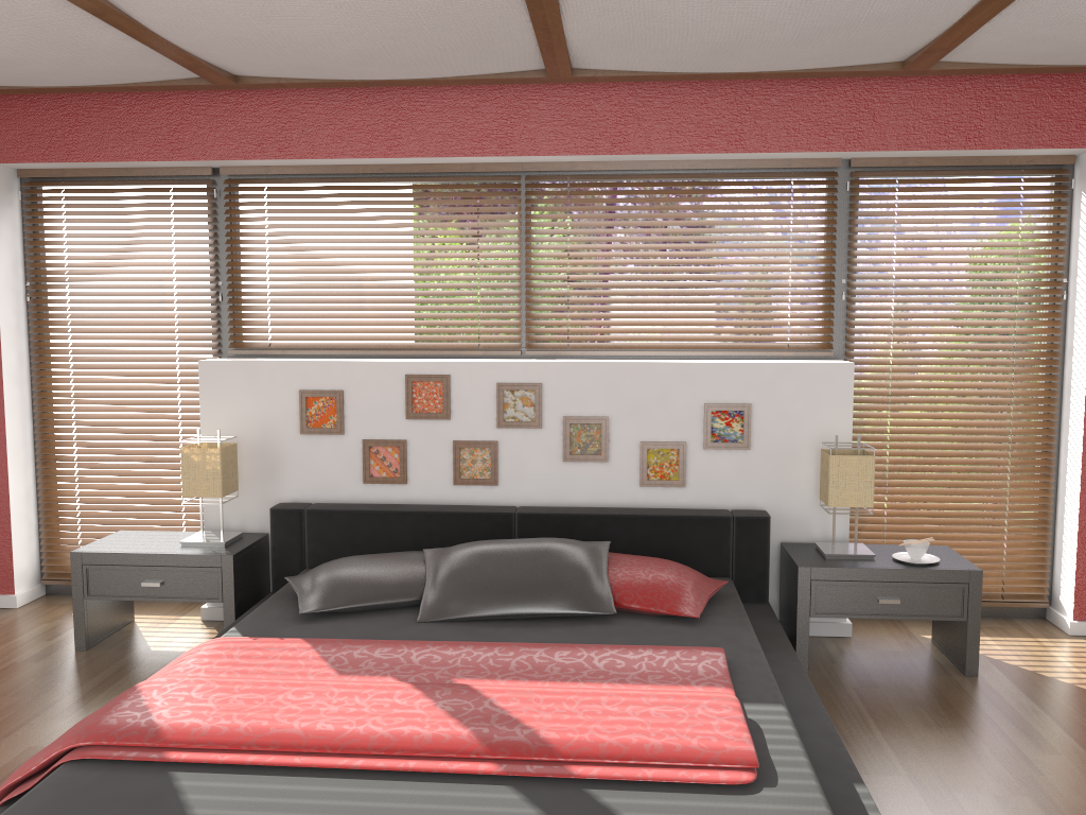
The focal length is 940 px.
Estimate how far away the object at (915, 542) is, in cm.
375.3
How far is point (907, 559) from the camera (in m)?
3.770
